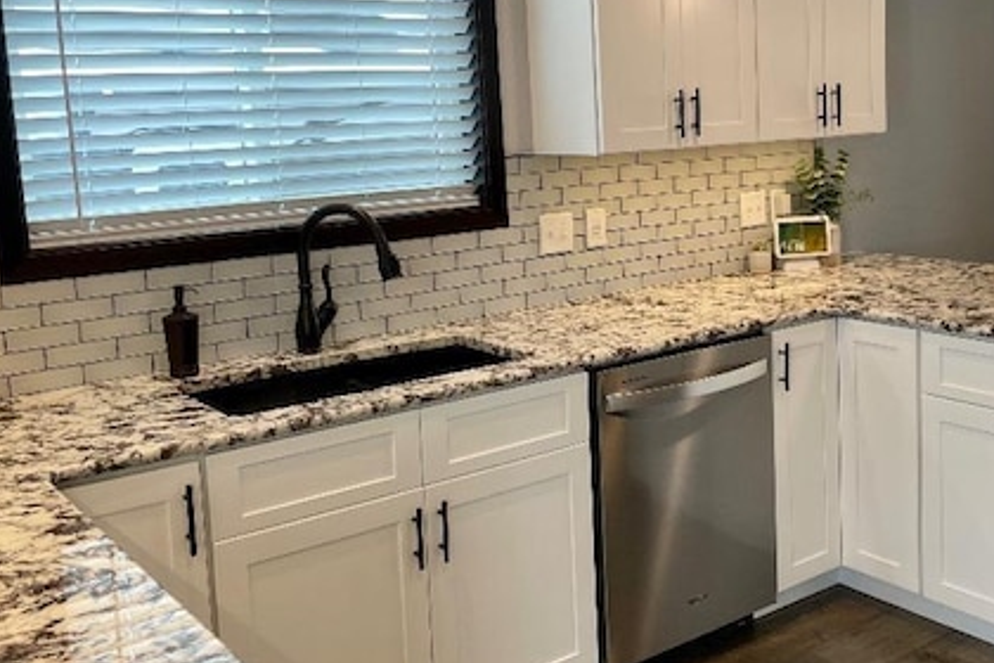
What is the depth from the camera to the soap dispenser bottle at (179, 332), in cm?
271.7
